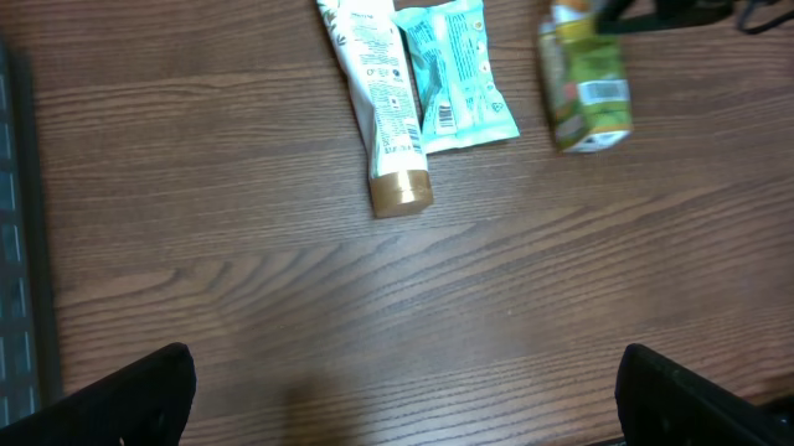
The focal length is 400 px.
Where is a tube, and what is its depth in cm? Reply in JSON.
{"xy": [362, 30], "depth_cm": 32.9}
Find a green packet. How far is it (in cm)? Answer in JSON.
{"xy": [467, 122], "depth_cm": 34.1}
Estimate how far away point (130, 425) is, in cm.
7.6
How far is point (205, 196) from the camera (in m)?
0.334
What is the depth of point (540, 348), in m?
0.351
